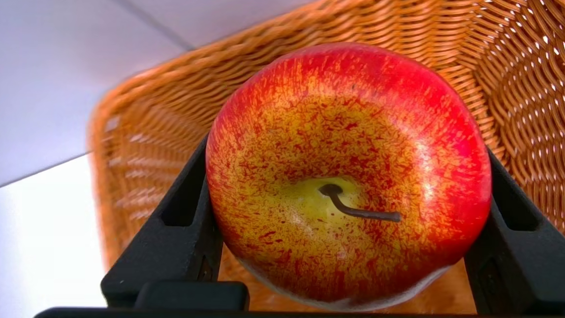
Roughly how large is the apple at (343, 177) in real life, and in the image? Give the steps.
Physical span ≈ 6.7 cm
Endpoints: (239, 260), (454, 90)
Span in the image = √((454 - 239)² + (260 - 90)²) = 274 px
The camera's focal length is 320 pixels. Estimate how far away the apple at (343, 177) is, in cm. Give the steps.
Distance = focal length · physical span / span in the image = 320 · 6.7 / 274 = 7.8 cm
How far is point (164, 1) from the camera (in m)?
0.162
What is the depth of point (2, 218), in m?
0.340
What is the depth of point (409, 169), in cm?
6.9
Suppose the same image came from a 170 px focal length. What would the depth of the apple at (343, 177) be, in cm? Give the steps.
Distance = focal length · physical span / span in the image = 170 · 6.7 / 274 = 4.2 cm
